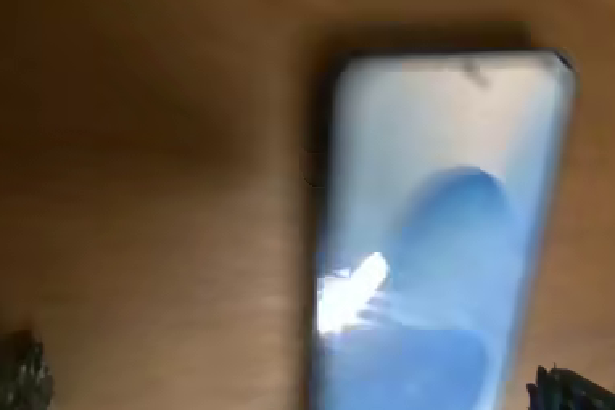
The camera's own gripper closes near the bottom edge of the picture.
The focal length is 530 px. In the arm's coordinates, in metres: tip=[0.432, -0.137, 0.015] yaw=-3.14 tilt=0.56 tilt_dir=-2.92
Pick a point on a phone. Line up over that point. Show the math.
Phone: at (438, 272)
Going straight down, the gripper lands at: (227, 317)
Gap right in the picture ≈ 0.059 m
Gap up in the picture ≈ 0.000 m
Picture right, in the arm's axes = (cos(yaw), sin(yaw)) = (cos(-3.14), sin(-3.14)) = (-1.000, -0.002)
Picture up, in the arm's axes = (-sin(yaw), cos(yaw)) = (0.002, -1.000)
Move = gap right · picture right + gap up · picture up = 0.059 · (-1.000, -0.002) + 0.000 · (0.002, -1.000) = (-0.059, 0.000) m
Goal = tip + move = (0.432, -0.137) + (-0.059, 0.000) = (0.373, -0.137) m
Length of the move = √((-0.059)² + 0.000²) = 0.059 m
Lined up before the move (within 0.02 m)? 0.059 ≥ 0.02, so no
